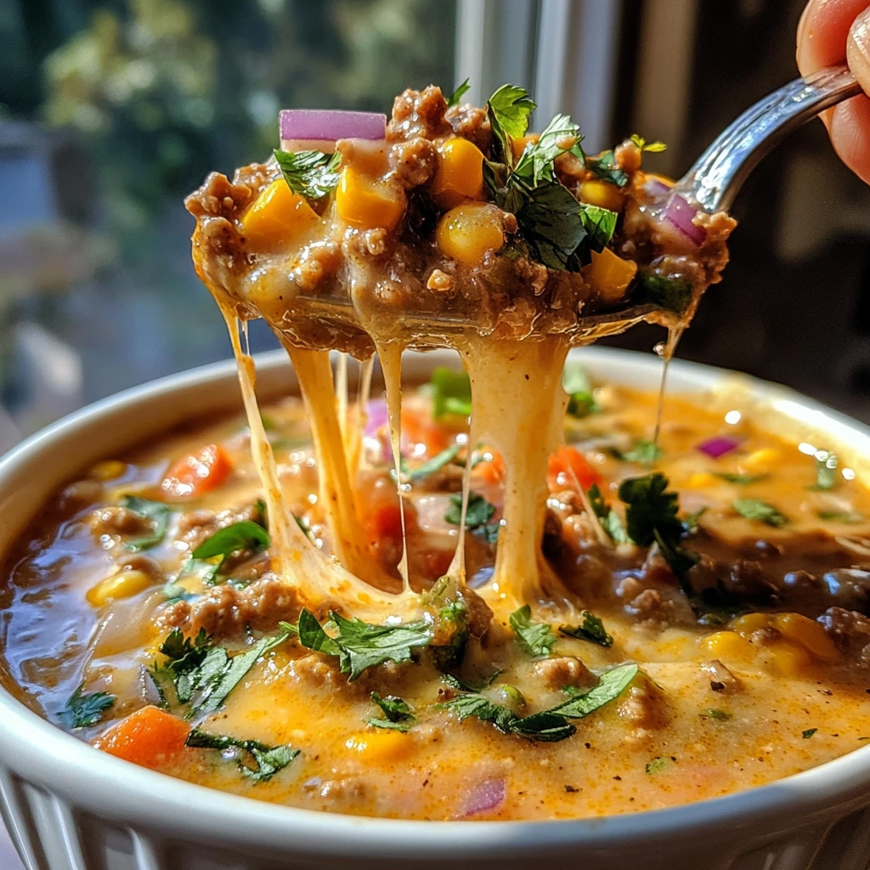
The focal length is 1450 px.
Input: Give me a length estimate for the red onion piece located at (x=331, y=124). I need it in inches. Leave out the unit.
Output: 0.6
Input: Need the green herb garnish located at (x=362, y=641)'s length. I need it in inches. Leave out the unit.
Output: 0.7
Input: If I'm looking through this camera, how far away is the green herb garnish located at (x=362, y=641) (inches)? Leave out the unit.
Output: 7.4
